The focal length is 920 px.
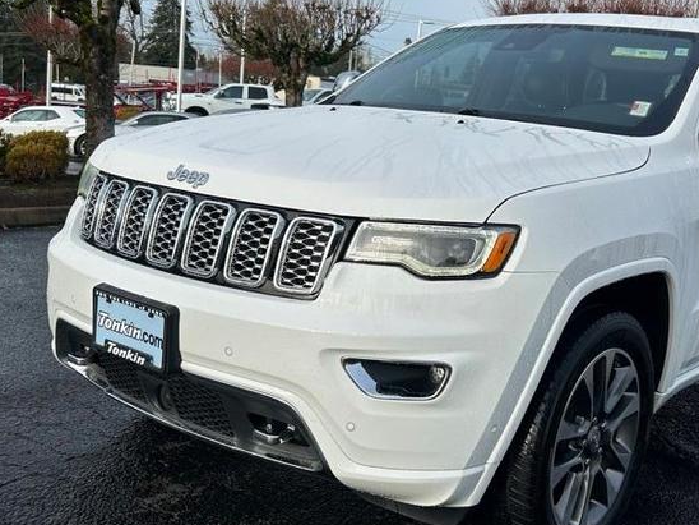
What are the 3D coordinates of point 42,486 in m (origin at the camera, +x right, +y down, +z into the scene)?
(-1.12, 0.82, 3.52)

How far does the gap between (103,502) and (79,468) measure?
337 mm

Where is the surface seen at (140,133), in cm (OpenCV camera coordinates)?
(-74, -46, 339)

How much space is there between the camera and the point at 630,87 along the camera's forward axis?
3.56 meters

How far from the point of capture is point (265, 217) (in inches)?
104

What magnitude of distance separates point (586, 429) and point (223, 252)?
4.25ft

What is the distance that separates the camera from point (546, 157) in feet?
9.19

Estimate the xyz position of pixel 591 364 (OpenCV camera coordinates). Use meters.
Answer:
(0.76, 0.32, 2.83)

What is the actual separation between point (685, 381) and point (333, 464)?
1.66 metres

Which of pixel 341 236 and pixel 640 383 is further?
pixel 640 383

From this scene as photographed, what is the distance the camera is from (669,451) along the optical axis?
4139 millimetres

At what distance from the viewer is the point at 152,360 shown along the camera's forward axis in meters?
2.75

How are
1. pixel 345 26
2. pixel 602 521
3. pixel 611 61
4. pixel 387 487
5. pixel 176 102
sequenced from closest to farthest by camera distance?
pixel 387 487
pixel 602 521
pixel 611 61
pixel 345 26
pixel 176 102

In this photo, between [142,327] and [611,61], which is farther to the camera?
[611,61]

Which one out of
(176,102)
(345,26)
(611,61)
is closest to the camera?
(611,61)

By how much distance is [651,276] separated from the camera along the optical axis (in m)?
3.05

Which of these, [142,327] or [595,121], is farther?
[595,121]

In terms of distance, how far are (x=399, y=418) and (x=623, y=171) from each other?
3.72 feet

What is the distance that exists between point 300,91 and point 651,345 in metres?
25.5

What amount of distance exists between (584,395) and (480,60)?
1753 millimetres

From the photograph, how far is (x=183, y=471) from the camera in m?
3.67

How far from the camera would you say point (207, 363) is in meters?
2.66

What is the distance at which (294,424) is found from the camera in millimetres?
2552
